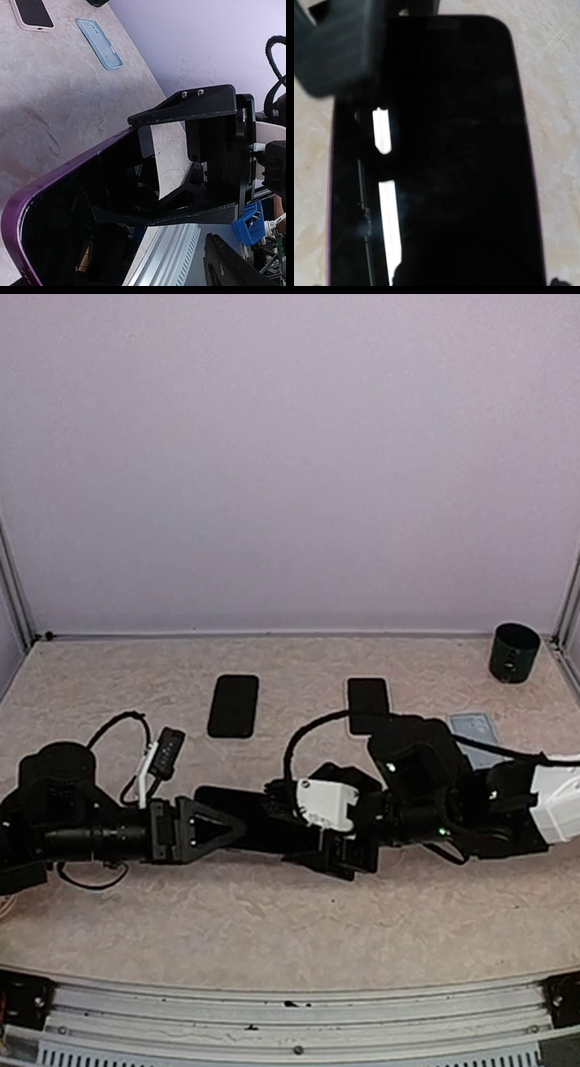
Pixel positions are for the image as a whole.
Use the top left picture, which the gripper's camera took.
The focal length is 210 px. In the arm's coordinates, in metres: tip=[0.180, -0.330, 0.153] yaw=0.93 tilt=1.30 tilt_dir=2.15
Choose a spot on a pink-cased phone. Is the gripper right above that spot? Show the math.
Pink-cased phone: pixel (32, 13)
Where the gripper would land: (25, 256)
Gap right in the image: about -0.135 m (measured in the arm's xy plane; from this camera angle, the point appears right of the landing spot)
Gap up in the image: about 0.340 m
Image right, in the arm's axes = (cos(yaw), sin(yaw)) = (cos(0.93), sin(0.93)) = (0.598, 0.802)
Image up, in the arm's axes = (-sin(yaw), cos(yaw)) = (-0.802, 0.598)
Move = gap right * image right + gap up * image up = -0.135 * (0.598, 0.802) + 0.340 * (-0.802, 0.598) = (-0.353, 0.095) m
New position = tip + move = (0.180, -0.330) + (-0.353, 0.095) = (-0.173, -0.235) m
Distance to move = sqrt((-0.353)^2 + 0.095^2) = 0.366 m
Lined up (within 0.02 m)? 0.366 >= 0.02, so no
